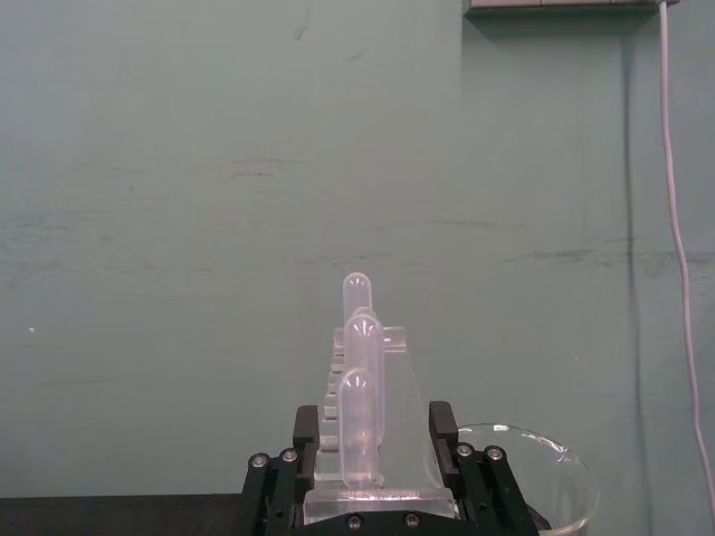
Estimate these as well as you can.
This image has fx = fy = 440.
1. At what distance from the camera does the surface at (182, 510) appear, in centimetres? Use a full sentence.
The surface at (182, 510) is at a depth of 37.2 centimetres.
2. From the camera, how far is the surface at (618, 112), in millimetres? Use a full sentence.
From where the picture was taken, the surface at (618, 112) is about 587 millimetres away.
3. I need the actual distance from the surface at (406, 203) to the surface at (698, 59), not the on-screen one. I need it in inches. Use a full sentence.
The real-world distance between the surface at (406, 203) and the surface at (698, 59) is approximately 16.6 inches.
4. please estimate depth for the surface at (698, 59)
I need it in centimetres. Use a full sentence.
The camera is separated from the surface at (698, 59) by 56.9 centimetres.
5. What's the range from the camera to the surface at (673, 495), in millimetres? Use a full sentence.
The surface at (673, 495) appears at a camera distance of 737 millimetres.
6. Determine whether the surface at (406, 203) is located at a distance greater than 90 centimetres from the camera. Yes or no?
no
